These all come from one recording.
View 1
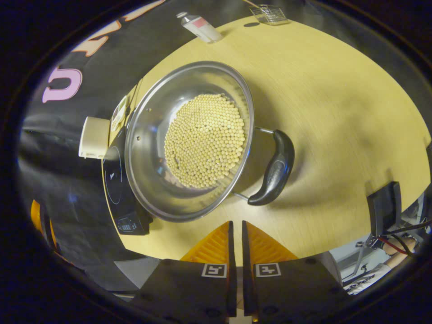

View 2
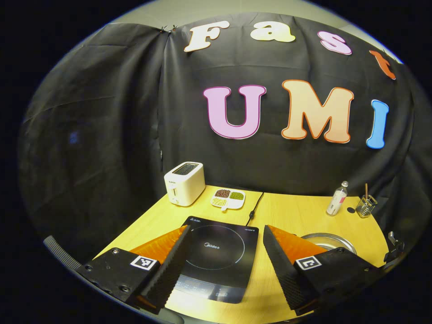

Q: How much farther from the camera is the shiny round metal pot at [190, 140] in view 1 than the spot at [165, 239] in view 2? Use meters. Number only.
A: 0.180
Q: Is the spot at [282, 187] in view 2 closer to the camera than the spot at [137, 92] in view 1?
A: no
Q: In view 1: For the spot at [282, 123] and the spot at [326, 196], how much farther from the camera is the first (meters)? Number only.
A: 0.044
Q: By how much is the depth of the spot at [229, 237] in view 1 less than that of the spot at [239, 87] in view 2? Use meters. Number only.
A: 0.445
